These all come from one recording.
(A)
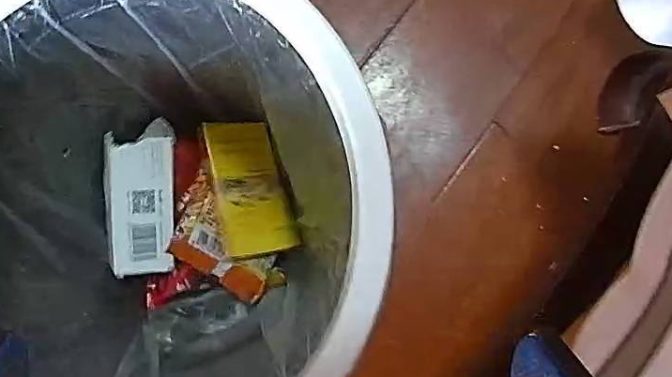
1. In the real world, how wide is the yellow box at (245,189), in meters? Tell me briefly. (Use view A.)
Something like 0.050 meters.
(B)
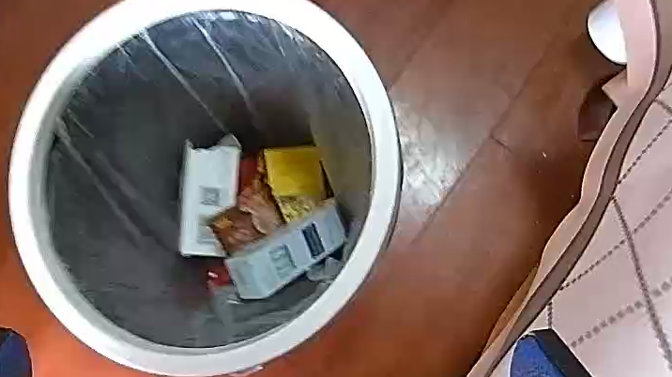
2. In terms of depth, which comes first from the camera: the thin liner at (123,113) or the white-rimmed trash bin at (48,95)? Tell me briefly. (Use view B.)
the white-rimmed trash bin
